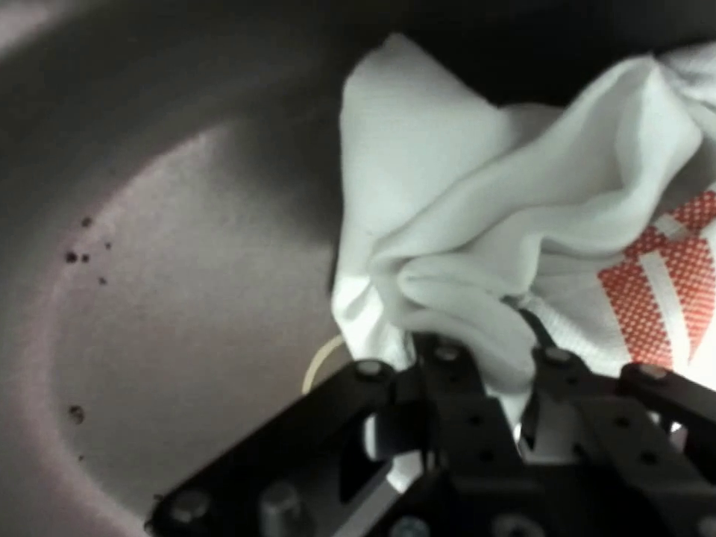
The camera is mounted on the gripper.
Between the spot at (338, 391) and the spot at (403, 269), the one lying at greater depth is the spot at (403, 269).
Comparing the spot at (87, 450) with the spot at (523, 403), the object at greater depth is the spot at (87, 450).
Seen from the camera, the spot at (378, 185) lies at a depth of 152 mm.
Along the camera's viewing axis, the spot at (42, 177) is 144 mm out.
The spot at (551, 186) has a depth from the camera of 148 mm.
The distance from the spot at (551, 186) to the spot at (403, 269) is 46 mm.
